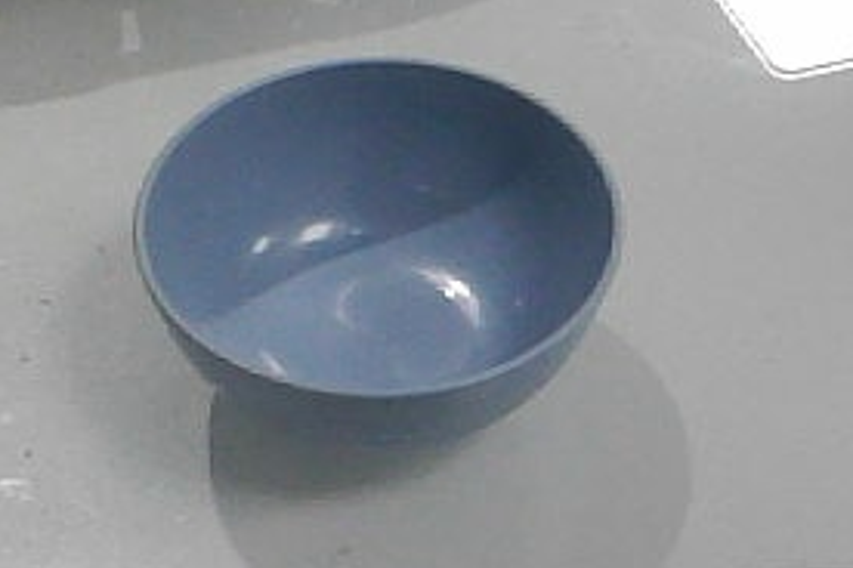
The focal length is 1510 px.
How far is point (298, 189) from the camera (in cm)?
47.6
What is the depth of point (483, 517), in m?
0.416
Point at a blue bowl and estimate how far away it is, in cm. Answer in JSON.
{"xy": [381, 239], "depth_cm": 47.9}
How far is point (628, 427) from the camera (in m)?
0.435
